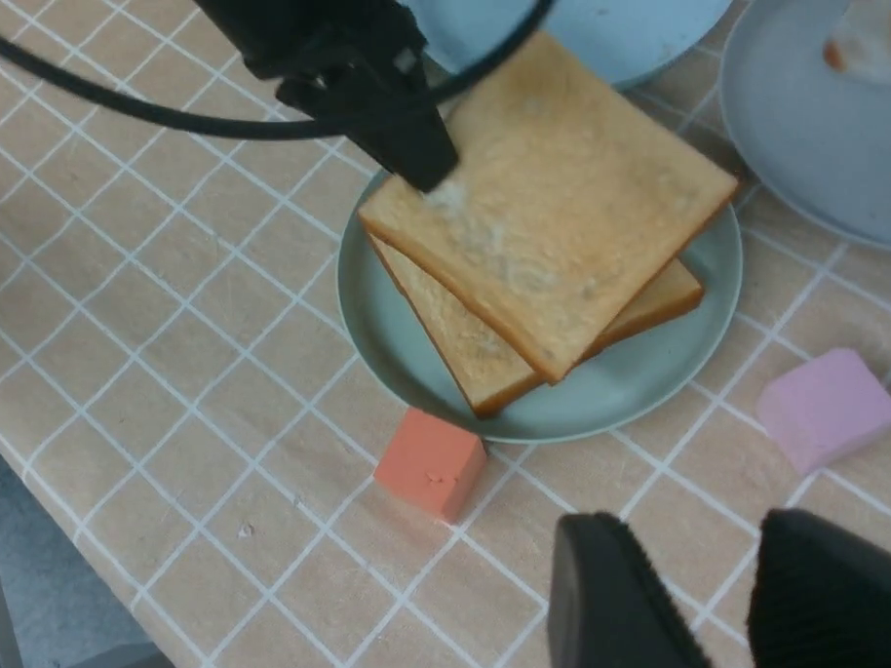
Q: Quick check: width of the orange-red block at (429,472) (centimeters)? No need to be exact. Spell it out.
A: Four centimetres
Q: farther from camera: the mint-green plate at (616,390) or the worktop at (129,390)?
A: The worktop
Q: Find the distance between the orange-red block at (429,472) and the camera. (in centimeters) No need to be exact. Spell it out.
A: Thirty-seven centimetres
